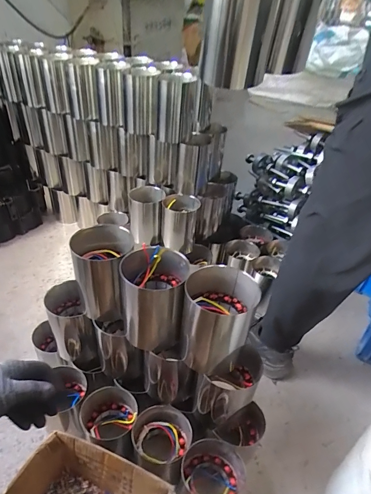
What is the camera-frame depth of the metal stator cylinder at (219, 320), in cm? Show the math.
Opposite edges: (209, 265), (209, 375)
True span across the line of sight ≈ 19.9 cm
Apparent span = 375 − 265 = 110 px
Focal length ≈ 340 px
Distance = focal length × true span ÷ apparent span = 340 × 19.9 ÷ 110 = 61.5 cm
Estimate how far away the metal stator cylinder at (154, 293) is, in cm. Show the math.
Opposite edges: (158, 245), (141, 350)
True span across the line of sight ≈ 20.4 cm
Apparent span = √((158 − 141)² + (350 − 245)²) = 106 px
Distance = focal length × true span ÷ apparent span = 340 × 20.4 ÷ 106 = 65.4 cm
